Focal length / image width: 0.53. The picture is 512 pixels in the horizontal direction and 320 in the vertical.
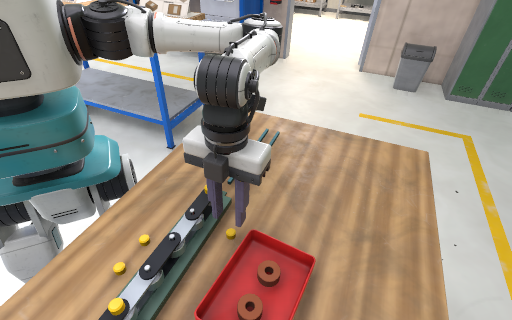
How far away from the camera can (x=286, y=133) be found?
0.85 m

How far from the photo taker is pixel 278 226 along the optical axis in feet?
1.89

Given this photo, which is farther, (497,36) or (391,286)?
(497,36)

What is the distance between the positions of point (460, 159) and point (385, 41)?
6.024 ft

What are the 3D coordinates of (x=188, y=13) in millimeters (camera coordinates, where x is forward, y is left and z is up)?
(2092, 506, 1099)

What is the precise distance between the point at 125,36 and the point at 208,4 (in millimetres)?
3155

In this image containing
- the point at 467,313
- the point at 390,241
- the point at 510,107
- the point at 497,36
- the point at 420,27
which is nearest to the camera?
the point at 390,241

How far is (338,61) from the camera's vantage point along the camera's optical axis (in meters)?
3.97

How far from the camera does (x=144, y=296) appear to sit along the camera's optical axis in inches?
17.12

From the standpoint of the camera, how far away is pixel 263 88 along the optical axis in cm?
318.3

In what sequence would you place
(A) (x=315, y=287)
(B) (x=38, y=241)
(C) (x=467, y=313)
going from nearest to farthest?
(A) (x=315, y=287), (B) (x=38, y=241), (C) (x=467, y=313)

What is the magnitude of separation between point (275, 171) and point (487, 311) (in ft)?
4.55

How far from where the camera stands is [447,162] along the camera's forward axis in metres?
2.21

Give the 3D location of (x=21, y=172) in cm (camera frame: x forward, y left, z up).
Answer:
(58.0, 48.8, -2.6)

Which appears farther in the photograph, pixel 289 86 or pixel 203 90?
pixel 289 86

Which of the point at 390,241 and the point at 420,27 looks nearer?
the point at 390,241

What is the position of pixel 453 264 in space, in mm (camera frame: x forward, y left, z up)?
(1503, -1065, -563)

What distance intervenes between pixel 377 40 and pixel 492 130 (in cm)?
160.6

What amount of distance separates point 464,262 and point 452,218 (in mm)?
324

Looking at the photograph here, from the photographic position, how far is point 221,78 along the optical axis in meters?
0.33

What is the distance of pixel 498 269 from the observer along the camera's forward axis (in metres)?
1.49

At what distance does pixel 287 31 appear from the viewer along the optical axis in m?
3.75

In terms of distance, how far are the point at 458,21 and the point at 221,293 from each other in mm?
3812
